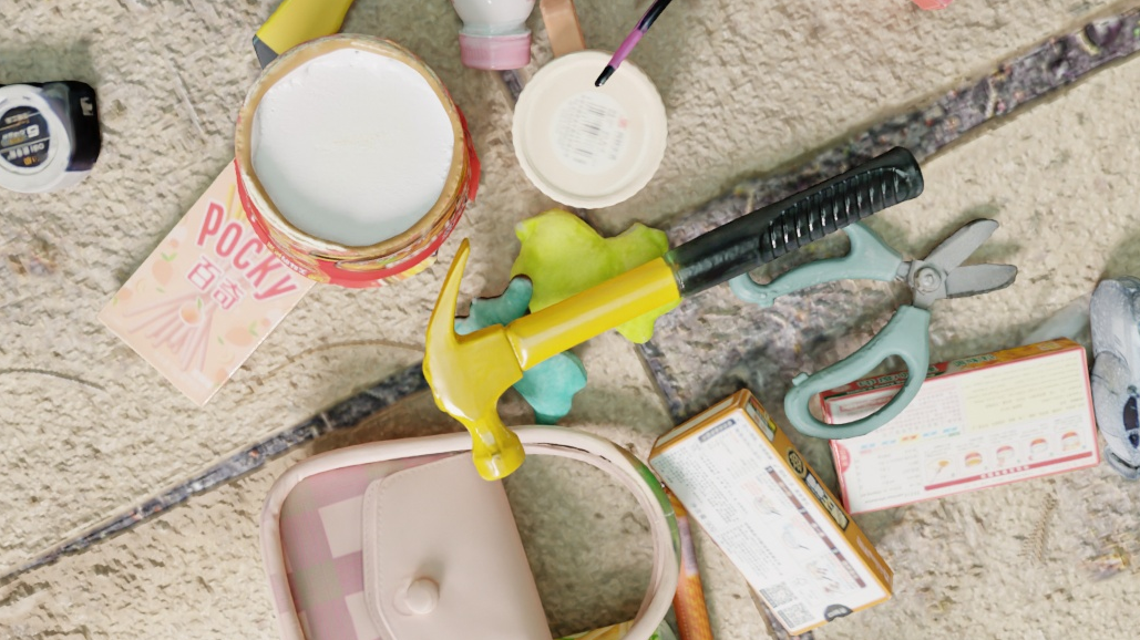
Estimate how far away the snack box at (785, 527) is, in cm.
62.2
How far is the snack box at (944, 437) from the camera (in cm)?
62.0
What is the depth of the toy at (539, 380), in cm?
60.8
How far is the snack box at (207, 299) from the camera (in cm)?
61.3
